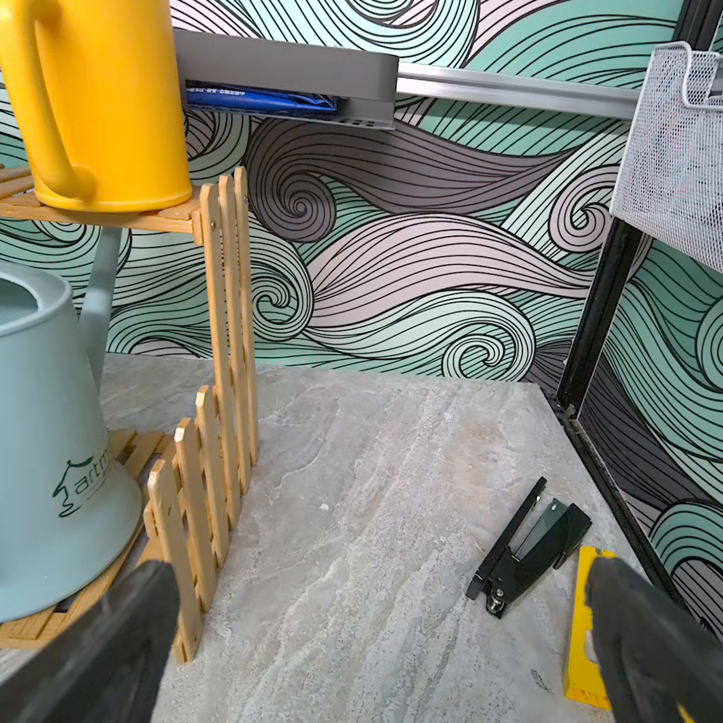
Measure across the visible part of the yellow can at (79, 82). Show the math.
Physical span ≈ 9.6 cm
Endpoints: (8, 91), (178, 71)
Apparent span = √((178 − 8)² + (91 − 71)²) = 171 px
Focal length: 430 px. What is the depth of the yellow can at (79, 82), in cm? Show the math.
Depth = focal length × physical span ÷ apparent span = 430 × 9.6 ÷ 171 = 24.1 cm
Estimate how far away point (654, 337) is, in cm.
52.8
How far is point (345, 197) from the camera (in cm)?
58.3
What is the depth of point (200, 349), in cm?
66.3
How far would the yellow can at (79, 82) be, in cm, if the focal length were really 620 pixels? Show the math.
Depth = focal length × physical span ÷ apparent span = 620 × 9.6 ÷ 171 = 34.8 cm
